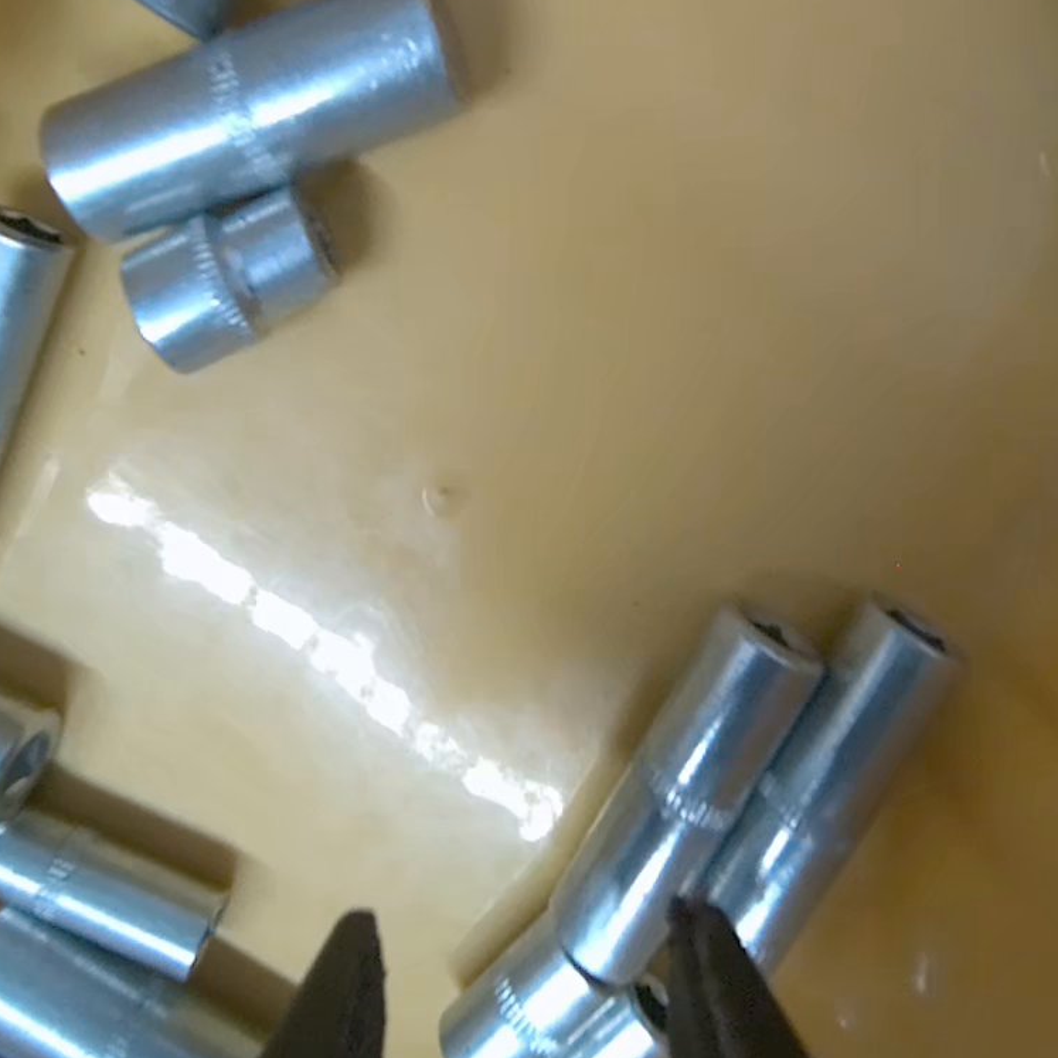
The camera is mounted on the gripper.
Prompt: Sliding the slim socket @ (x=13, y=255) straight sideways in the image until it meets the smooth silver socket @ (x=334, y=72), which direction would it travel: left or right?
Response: Right

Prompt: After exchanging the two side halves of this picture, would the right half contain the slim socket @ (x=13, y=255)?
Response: Yes

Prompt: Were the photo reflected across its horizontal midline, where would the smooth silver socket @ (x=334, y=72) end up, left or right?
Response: Left

